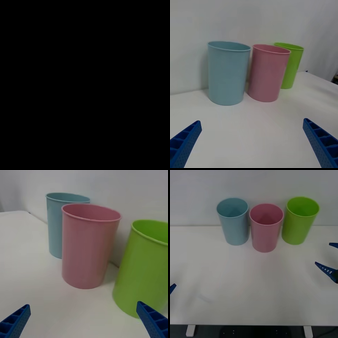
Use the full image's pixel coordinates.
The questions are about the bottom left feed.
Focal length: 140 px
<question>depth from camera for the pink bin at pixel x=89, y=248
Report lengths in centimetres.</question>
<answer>36.9 centimetres</answer>
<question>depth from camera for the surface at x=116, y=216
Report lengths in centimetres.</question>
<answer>42.0 centimetres</answer>
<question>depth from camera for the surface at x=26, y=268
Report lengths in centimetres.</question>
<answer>49.7 centimetres</answer>
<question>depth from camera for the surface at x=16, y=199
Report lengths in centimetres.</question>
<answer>112.0 centimetres</answer>
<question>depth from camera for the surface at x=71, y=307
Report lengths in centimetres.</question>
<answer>37.6 centimetres</answer>
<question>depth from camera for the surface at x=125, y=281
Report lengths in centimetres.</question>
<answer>35.8 centimetres</answer>
